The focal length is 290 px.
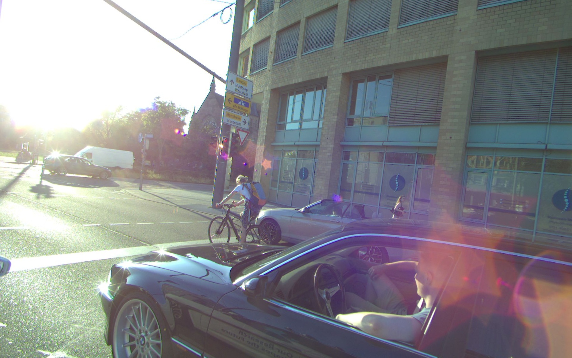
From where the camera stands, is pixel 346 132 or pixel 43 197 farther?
pixel 346 132

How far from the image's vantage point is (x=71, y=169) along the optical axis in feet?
68.3

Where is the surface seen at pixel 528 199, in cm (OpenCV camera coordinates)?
(834, 42, 1015)

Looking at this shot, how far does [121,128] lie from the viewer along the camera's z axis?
76.4 meters

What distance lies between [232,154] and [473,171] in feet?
55.1

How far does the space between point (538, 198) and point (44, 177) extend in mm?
24696

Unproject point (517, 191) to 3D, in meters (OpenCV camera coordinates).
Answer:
(8.11, 0.15, 10.33)

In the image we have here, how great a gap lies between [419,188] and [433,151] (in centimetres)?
151

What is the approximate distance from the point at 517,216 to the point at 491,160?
9.03ft

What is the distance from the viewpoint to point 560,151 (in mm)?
9707

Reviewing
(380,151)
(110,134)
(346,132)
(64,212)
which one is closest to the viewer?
(64,212)

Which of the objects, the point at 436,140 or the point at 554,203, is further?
the point at 436,140

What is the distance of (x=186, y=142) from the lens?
62.0 meters

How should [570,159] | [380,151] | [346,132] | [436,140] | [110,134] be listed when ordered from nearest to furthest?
[570,159] < [436,140] < [380,151] < [346,132] < [110,134]

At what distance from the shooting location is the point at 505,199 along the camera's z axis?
10.5m

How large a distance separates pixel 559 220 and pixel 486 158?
307 cm

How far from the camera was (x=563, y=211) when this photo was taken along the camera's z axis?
9.63 m

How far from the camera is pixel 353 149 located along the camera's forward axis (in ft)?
47.2

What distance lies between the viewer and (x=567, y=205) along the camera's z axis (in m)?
9.56

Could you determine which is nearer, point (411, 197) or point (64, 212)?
point (64, 212)

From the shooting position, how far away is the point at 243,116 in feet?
45.4

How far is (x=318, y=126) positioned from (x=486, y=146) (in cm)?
794

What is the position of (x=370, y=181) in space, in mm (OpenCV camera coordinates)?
(3888, -243, 13687)
